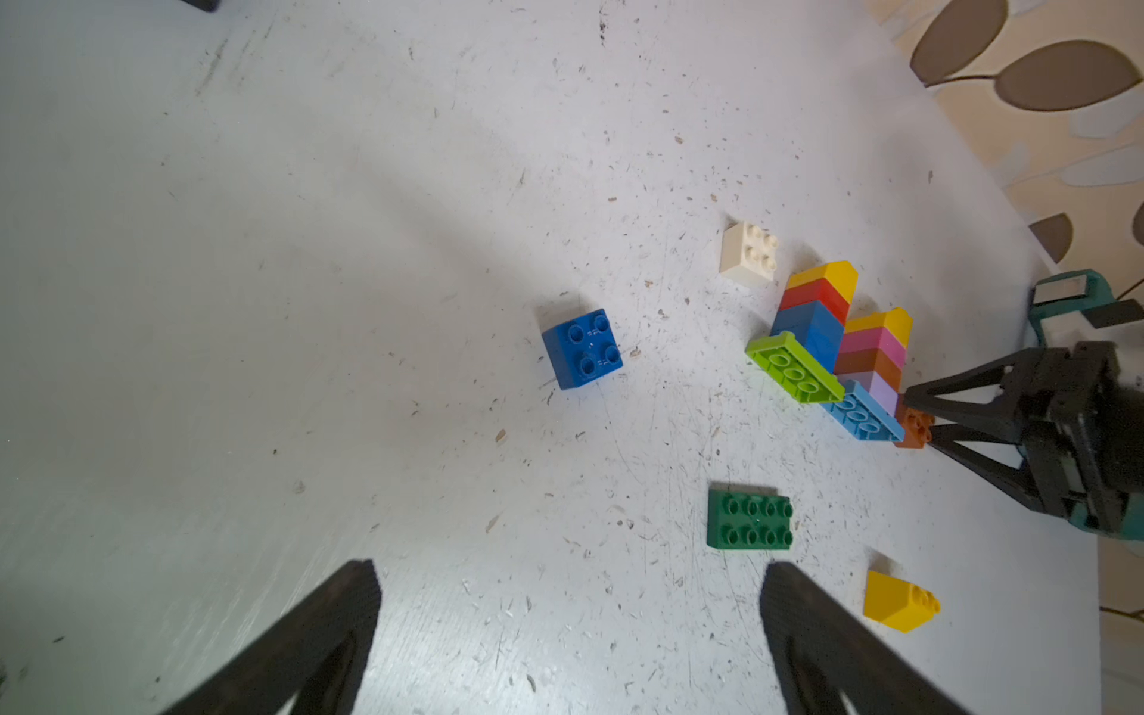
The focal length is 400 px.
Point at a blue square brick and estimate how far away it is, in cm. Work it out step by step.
Pixel: (581, 341)
Edge pixels: (551, 361), (614, 339)
Size in the image = sqrt((614 - 551)**2 + (361 - 339)**2) = 67 px
Real size ~ 3.5 cm
Distance = focal length * real size / size in the image = 400 * 3.5 / 67 = 20.9 cm
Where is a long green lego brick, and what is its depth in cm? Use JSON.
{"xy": [776, 353], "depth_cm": 26.6}
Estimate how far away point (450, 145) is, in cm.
20.9
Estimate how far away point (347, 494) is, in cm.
16.9
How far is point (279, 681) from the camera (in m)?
0.065
